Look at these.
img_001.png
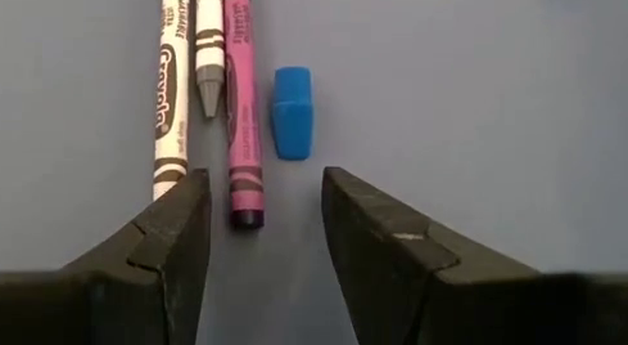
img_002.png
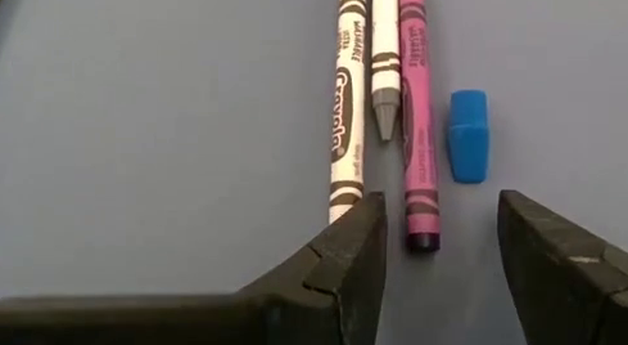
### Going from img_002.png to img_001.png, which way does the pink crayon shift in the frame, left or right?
left

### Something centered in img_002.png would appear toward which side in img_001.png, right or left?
left

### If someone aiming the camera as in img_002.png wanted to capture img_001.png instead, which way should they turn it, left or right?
right

